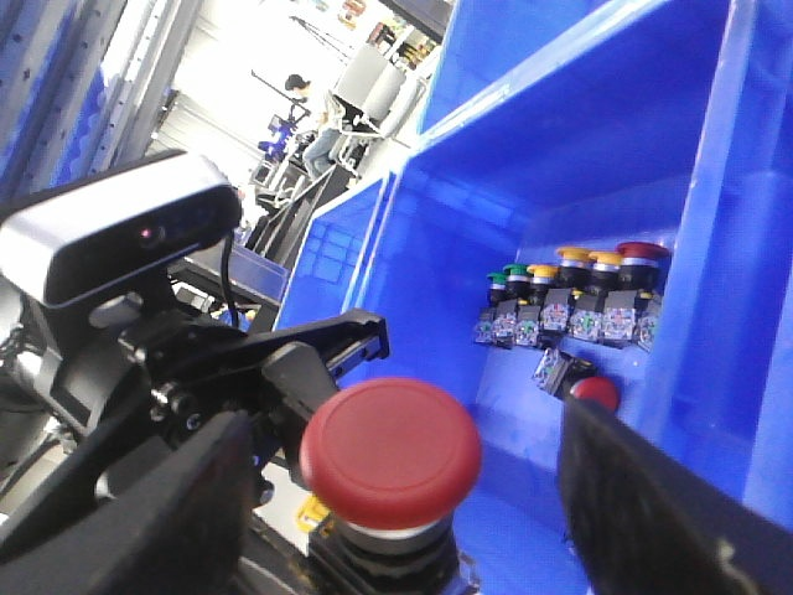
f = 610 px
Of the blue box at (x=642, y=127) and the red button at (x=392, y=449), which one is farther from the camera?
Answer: the blue box
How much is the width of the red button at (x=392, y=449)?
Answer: 4 centimeters
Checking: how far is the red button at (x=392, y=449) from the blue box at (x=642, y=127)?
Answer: 35 centimeters
